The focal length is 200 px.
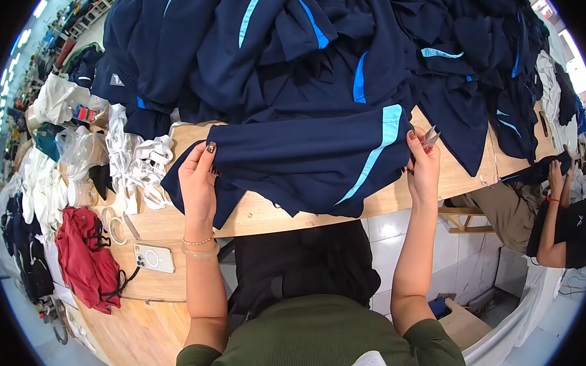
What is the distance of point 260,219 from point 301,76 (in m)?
0.301

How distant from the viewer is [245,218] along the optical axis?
1.419 feet

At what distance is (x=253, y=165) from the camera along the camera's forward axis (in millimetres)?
315

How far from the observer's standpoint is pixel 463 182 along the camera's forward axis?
0.415m

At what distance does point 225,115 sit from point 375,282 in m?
0.534

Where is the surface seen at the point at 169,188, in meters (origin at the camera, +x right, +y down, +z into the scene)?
(-0.299, 0.013, 0.423)

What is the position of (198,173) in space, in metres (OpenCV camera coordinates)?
(-0.139, -0.014, 0.274)

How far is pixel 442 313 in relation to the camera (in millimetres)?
1046

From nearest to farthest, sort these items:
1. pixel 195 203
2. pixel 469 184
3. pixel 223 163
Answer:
pixel 195 203
pixel 223 163
pixel 469 184

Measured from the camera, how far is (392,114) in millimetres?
273

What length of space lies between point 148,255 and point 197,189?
404 millimetres

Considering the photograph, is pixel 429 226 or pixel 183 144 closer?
pixel 429 226

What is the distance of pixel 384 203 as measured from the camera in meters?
0.427

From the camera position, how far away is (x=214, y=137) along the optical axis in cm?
28.3

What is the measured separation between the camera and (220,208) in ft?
1.386

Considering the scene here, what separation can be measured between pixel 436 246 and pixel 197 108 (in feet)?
5.268

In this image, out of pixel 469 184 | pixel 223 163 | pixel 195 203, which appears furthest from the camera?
pixel 469 184

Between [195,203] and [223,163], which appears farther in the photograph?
[223,163]

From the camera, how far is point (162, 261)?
18.23 inches

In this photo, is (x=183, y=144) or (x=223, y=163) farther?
(x=183, y=144)

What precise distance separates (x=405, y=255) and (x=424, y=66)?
0.458 m

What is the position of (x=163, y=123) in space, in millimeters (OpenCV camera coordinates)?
(-315, -142, 402)

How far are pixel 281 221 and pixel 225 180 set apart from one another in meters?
0.147
